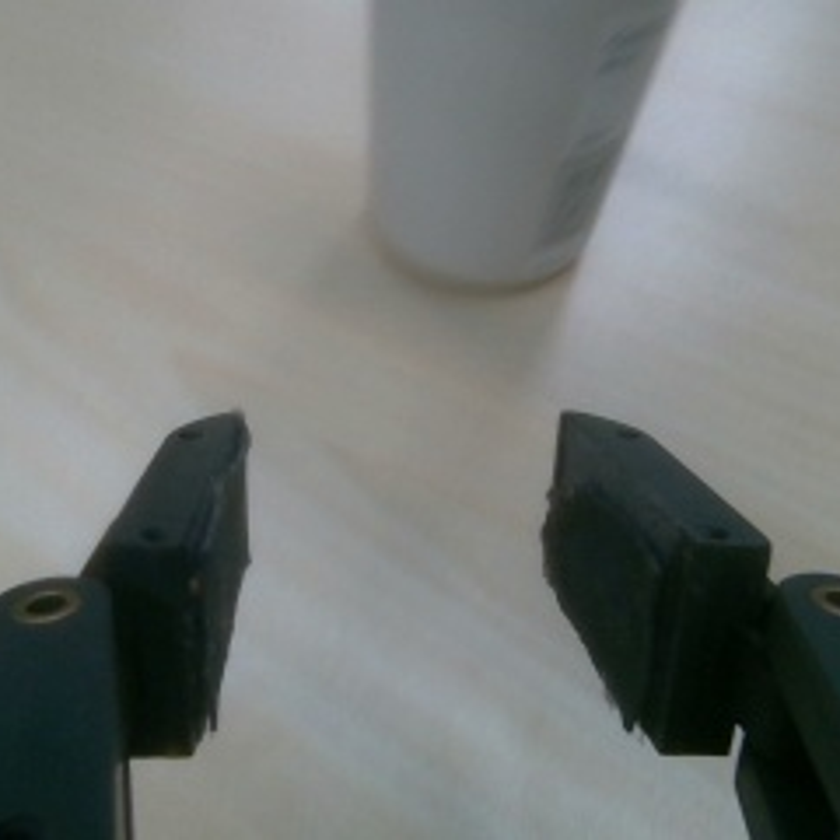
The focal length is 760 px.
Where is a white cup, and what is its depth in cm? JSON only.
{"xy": [509, 78], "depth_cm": 16.9}
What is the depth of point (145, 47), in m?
0.30
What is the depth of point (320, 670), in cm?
16.0
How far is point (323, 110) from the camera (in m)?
0.28
